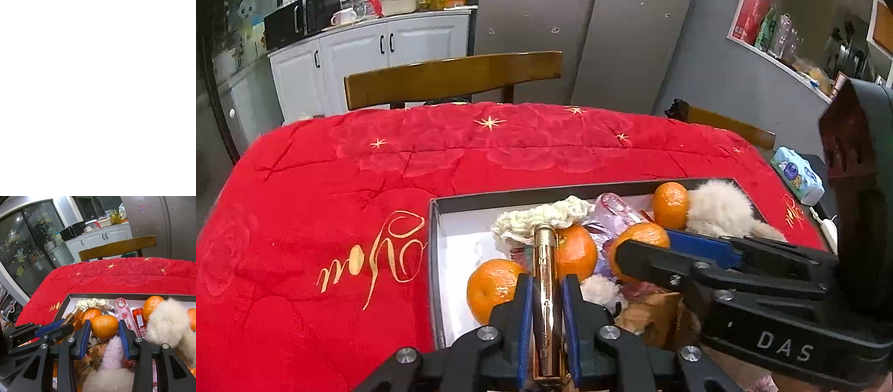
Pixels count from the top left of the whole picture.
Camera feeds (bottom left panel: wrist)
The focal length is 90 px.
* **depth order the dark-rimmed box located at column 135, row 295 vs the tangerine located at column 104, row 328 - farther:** the dark-rimmed box
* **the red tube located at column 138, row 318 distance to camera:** 13 centimeters
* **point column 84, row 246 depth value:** 159 centimeters
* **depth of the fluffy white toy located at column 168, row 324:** 7 centimeters
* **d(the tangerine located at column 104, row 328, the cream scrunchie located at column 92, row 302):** 6 centimeters
